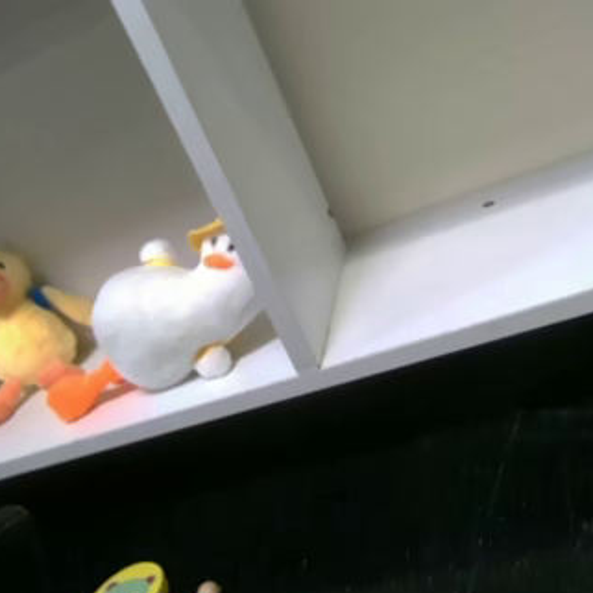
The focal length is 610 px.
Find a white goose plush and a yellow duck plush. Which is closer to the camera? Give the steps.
White goose plush: at (172, 311), depth: about 34.4 cm
Yellow duck plush: at (21, 335), depth: about 44.8 cm
Depths: 34.4 < 44.8
Answer: white goose plush
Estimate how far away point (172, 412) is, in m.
0.35
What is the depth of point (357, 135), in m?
0.44
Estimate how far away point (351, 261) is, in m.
0.44
